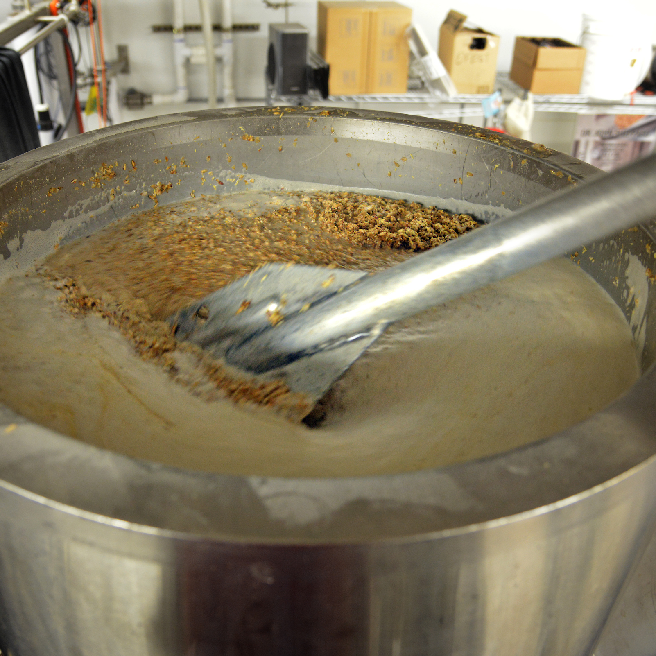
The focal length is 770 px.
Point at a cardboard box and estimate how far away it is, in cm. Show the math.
Position in the image: (468, 54)
Edge pixels: (450, 12), (485, 92)
Size in pixels = sqrt((485 - 450)^2 + (92 - 12)^2) = 87 px
Physical size: about 34.3 cm
Depth = focal length * physical size / size in pixels = 770 * 34.3 / 87 = 303.6 cm
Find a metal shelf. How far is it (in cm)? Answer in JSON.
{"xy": [540, 101], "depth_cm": 312.3}
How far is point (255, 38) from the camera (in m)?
3.340
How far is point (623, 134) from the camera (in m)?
3.602
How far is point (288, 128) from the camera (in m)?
1.490
